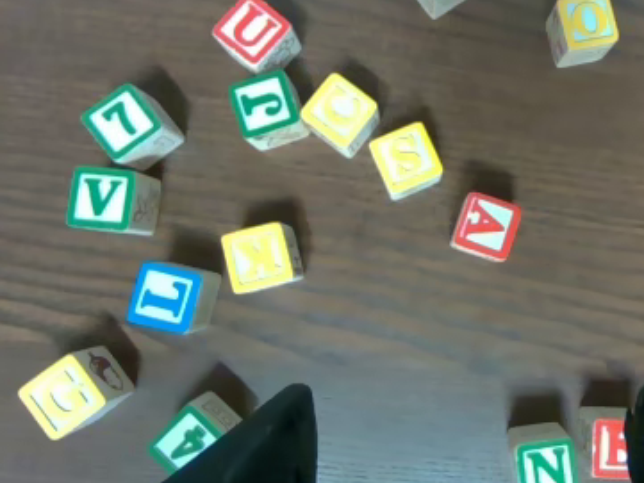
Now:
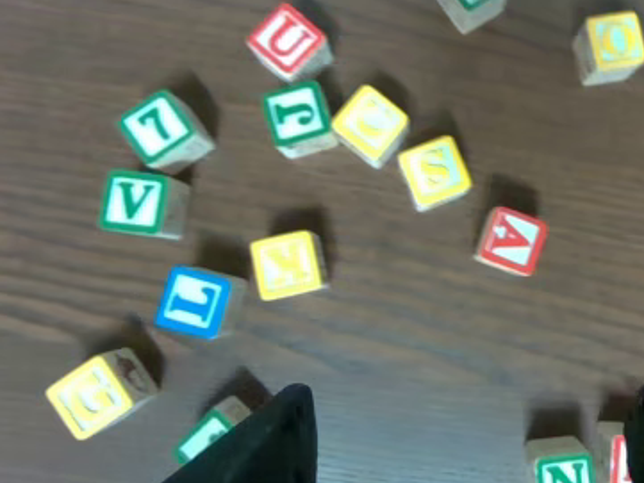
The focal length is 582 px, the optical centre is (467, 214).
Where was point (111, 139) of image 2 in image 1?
[79, 136]
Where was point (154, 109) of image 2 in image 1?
[119, 103]
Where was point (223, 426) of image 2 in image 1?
[199, 422]
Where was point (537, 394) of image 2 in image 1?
[518, 381]
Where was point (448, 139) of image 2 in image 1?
[418, 126]
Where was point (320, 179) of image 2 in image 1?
[291, 170]
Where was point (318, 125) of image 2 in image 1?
[286, 115]
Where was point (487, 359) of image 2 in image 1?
[466, 346]
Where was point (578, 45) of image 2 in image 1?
[550, 27]
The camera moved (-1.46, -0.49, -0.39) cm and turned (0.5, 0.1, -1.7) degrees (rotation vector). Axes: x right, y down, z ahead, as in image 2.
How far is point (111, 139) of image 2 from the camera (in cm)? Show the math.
In image 1: (79, 136)
Lens distortion: small
Without the rotation = (79, 136) rotated by (-0.5, -0.1, 1.7) degrees = (80, 130)
Parallax in x = 80 - 111 = -31 px
Pixels from centre = 80 - 467 = -387 px
Depth = (focal length × move right - pixels from centre × move ahead) / parallax = (582 × (-1.46) - (-387) × (-0.39)) / (-31) = (-849.72 - 150.93) / (-31) = -1000.65 / (-31) = 32.3 cm
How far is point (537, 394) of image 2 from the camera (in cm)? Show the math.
In image 1: (518, 381)
Lens distortion: small
Without the rotation = (518, 381) rotated by (-0.5, -0.1, 1.7) degrees = (512, 388)
Parallax in x = 512 - 537 = -25 px
Pixels from centre = 512 - 467 = 45 px
Depth = (focal length × move right - pixels from centre × move ahead) / parallax = (582 × (-1.46) - 45 × (-0.39)) / (-25) = (-849.72 - (-17.55)) / (-25) = -832.17 / (-25) = 33.3 cm
